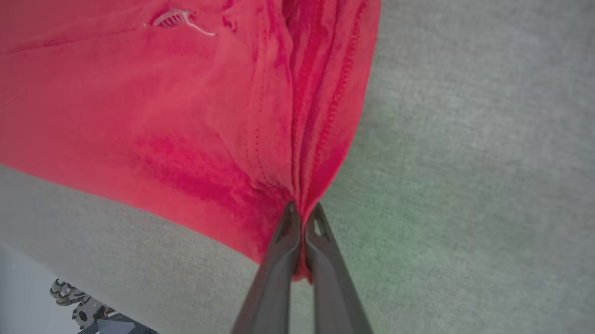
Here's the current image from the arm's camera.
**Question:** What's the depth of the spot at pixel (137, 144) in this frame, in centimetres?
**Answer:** 13.2 centimetres

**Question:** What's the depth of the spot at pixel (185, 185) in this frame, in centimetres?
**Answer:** 13.1 centimetres

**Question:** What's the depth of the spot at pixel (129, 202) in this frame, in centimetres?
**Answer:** 14.4 centimetres

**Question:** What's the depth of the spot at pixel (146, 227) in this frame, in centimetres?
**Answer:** 15.6 centimetres

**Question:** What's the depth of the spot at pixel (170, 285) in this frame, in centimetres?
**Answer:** 16.5 centimetres

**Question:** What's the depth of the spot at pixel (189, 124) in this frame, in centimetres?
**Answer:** 12.0 centimetres

